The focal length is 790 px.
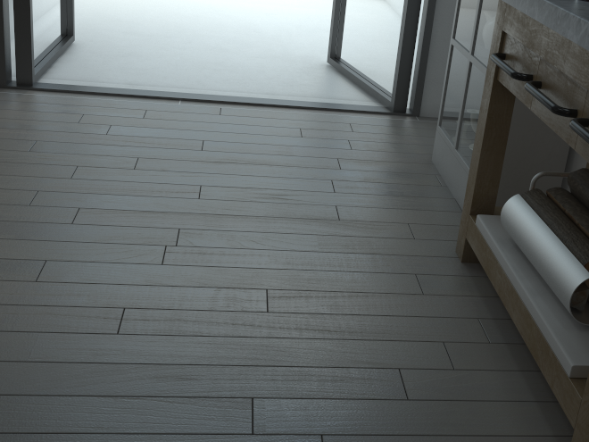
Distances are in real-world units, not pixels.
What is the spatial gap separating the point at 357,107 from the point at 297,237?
1637 mm

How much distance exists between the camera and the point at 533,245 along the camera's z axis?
2137 mm

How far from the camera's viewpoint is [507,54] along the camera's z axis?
2355 millimetres

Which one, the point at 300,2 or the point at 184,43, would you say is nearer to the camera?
the point at 184,43

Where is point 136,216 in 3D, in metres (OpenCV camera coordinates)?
(-0.56, -0.02, 2.86)

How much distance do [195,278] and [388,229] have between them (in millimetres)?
794

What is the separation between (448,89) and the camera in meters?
17.6

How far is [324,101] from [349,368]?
2476 millimetres

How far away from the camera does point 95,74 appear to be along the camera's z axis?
14.6 ft

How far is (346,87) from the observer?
4684 mm

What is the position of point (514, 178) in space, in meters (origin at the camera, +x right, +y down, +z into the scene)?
(0.85, -0.16, 3.00)

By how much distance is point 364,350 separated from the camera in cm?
221

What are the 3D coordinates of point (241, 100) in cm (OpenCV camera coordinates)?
(-28, -64, 420)

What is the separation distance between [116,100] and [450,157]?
176 centimetres

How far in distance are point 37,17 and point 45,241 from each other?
412 inches

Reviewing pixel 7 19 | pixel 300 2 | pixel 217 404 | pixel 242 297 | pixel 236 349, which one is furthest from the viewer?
pixel 300 2

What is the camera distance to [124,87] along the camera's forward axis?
4.27 metres

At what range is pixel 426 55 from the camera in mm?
4109

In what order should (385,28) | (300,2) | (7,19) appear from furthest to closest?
(385,28), (300,2), (7,19)

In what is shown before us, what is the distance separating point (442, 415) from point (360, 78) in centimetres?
302

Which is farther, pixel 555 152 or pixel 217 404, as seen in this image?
pixel 555 152

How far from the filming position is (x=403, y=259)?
8.91 ft

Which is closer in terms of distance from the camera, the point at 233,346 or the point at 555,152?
the point at 233,346
